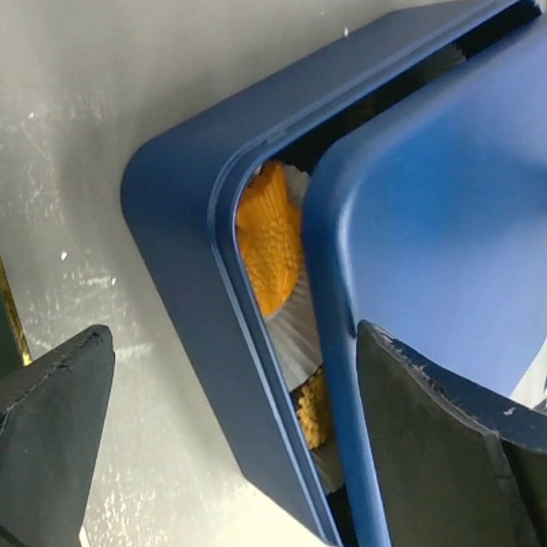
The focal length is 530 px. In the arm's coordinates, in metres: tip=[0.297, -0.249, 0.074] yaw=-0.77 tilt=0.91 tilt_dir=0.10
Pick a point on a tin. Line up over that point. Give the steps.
Tin: pixel (182, 214)
Going straight down, the gripper lands at: (132, 294)
Gap right in the image ≈ -0.004 m
Gap up in the image ≈ 0.033 m
Image right, in the arm's axes = (cos(yaw), sin(yaw)) = (cos(-0.77), sin(-0.77)) = (0.718, -0.696)
Image up, in the arm's axes = (-sin(yaw), cos(yaw)) = (0.696, 0.718)
Move = gap right · image right + gap up · image up = -0.004 · (0.718, -0.696) + 0.033 · (0.696, 0.718) = (0.020, 0.026) m
Goal = tip + move = (0.297, -0.249) + (0.020, 0.026) = (0.317, -0.223) m
Length of the move = √(0.020² + 0.026²) = 0.033 m
Lined up before the move (within 0.02 m)? 0.033 ≥ 0.02, so no
